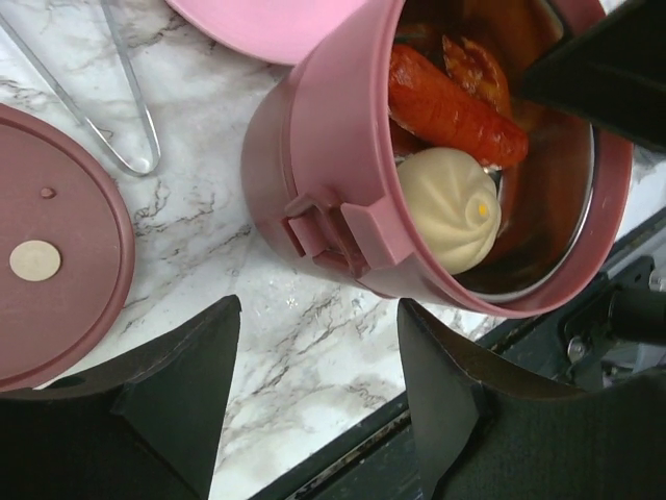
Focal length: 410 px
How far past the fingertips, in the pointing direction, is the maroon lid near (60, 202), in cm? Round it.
8 cm

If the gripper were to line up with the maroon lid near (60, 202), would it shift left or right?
Left

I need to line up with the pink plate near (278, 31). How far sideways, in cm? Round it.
Left 3 cm

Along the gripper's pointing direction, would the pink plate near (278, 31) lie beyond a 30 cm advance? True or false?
False

